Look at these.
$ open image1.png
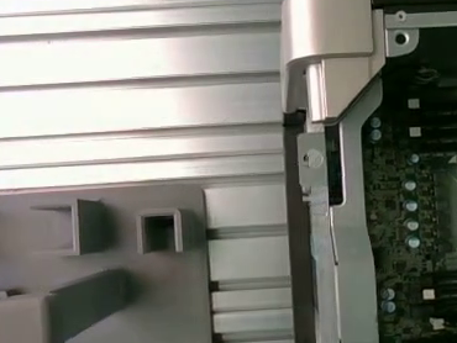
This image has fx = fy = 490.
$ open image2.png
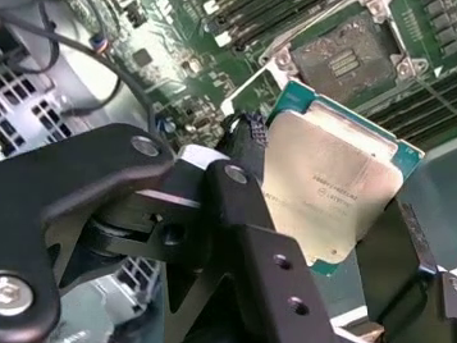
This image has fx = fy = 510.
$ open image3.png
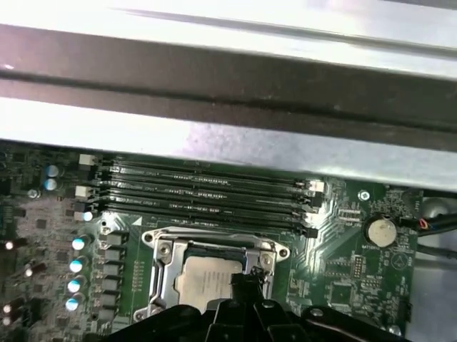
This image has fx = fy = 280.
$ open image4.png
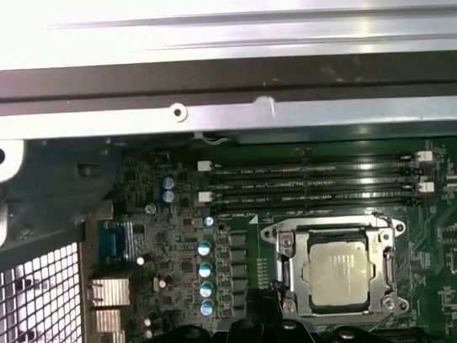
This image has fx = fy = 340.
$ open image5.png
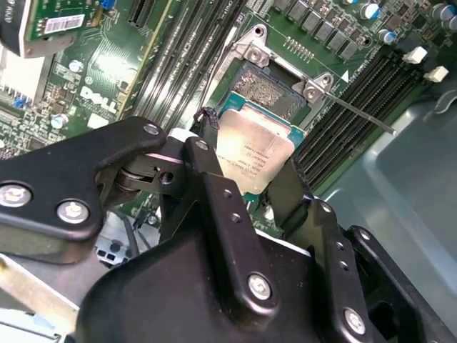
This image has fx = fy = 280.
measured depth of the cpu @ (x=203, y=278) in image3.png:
19.2 cm
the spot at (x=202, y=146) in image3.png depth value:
4.7 cm
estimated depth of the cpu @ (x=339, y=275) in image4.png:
22.8 cm
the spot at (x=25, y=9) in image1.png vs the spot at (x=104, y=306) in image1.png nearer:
The spot at (x=104, y=306) in image1.png
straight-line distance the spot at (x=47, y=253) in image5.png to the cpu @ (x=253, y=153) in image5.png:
10.9 cm
